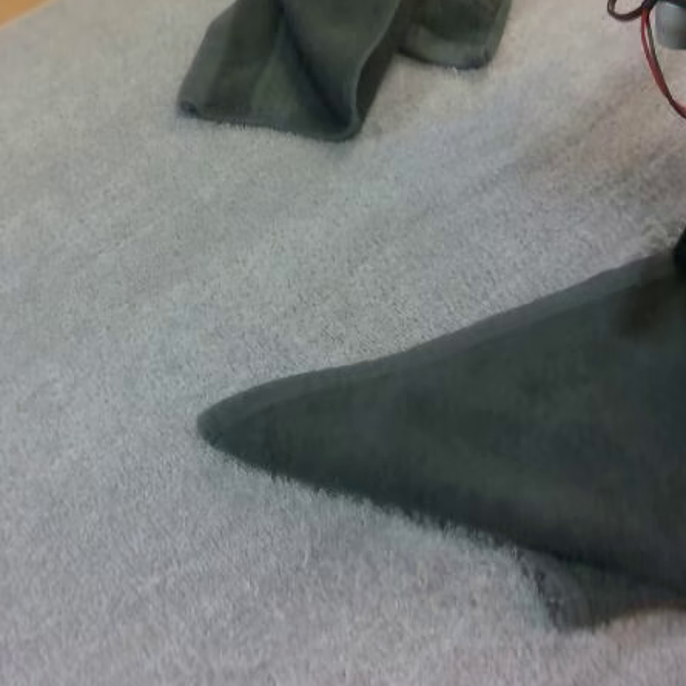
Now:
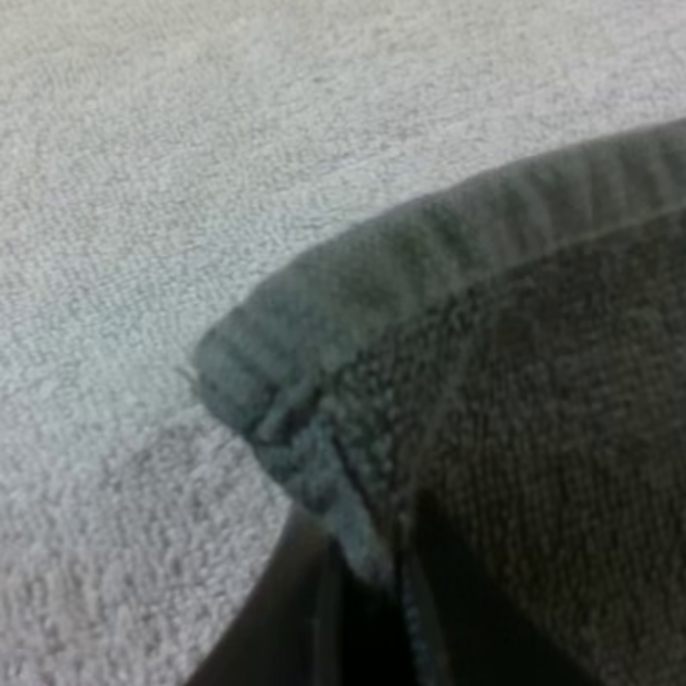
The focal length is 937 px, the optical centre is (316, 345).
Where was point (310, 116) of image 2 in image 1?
[80, 237]
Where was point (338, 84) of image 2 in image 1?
[90, 219]
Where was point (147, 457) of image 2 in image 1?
[36, 394]
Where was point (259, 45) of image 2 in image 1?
[50, 209]
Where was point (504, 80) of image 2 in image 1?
[168, 200]
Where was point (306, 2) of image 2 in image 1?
[68, 183]
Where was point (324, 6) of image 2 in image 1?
[78, 183]
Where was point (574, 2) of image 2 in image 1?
[196, 154]
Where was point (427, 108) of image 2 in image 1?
[134, 221]
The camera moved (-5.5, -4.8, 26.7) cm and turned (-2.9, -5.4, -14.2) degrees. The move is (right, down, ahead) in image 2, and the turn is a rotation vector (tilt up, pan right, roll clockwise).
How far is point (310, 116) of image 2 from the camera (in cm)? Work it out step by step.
Same point in image 1: (80, 237)
Lens distortion: small
With the camera's turn undone = (80, 237) rotated by (2.9, 5.4, 14.2) degrees = (208, 148)
Parallax in x = 208 - 310 = -102 px
Pixels from centre = 208 - 316 = -108 px
Depth = (focal length · move right - pixels from centre · move ahead) / parallax = (937 · (-5.5) - (-108) · 26.7) / (-102) = (-5153.5 - (-2883.6)) / (-102) = -2269.9 / (-102) = 22.3 cm
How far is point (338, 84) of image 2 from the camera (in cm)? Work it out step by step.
Same point in image 1: (90, 219)
Lens distortion: small
With the camera's turn undone = (90, 219) rotated by (2.9, 5.4, 14.2) degrees = (222, 133)
Parallax in x = 222 - 338 = -116 px
Pixels from centre = 222 - 316 = -94 px
Depth = (focal length · move right - pixels from centre · move ahead) / parallax = (937 · (-5.5) - (-94) · 26.7) / (-116) = (-5153.5 - (-2509.8)) / (-116) = -2643.7 / (-116) = 22.8 cm
